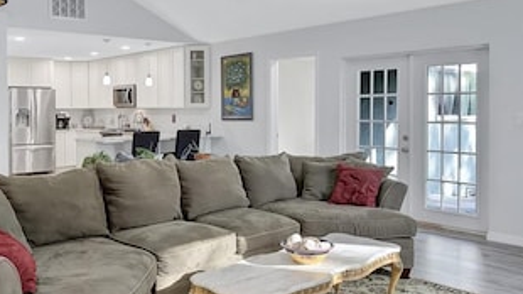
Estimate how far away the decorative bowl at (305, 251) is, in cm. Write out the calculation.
Edge pixels: (283, 243), (331, 251)
Real size ≈ 27.4 cm
Size in pixels = √((331 − 283)² + (251 − 243)²) = 49 px
Focal length ≈ 520 px
Depth = focal length × real size ÷ size in pixels = 520 × 27.4 ÷ 49 = 290.8 cm
